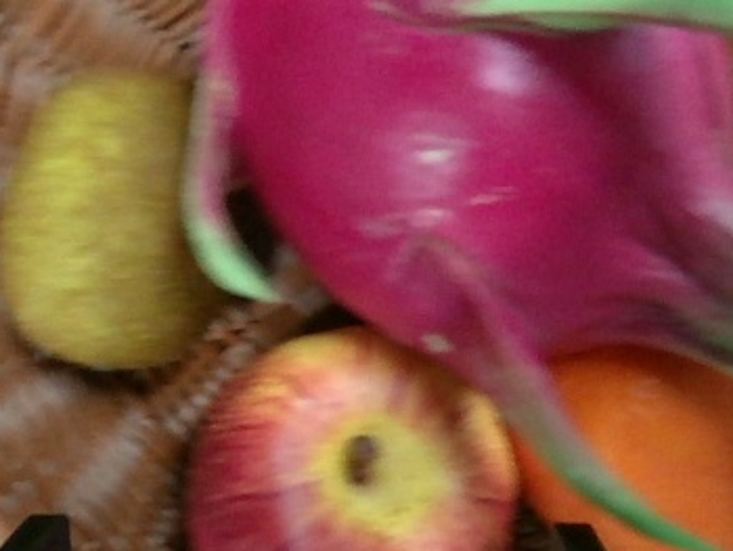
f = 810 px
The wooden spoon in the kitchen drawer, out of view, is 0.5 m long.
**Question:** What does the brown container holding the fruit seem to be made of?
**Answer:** It seems to be made of a woven material such as wicker.

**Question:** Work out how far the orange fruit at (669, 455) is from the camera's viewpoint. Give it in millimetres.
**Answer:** 167 millimeters

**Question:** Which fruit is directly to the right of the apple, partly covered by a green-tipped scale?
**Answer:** An orange-coloured round fruit is to the right of the apple.

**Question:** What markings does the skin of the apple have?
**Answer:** It has red streaks and blotches over a yellow base.

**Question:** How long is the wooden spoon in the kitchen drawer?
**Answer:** 0.5 m

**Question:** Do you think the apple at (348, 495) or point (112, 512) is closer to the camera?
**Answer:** the apple at (348, 495)

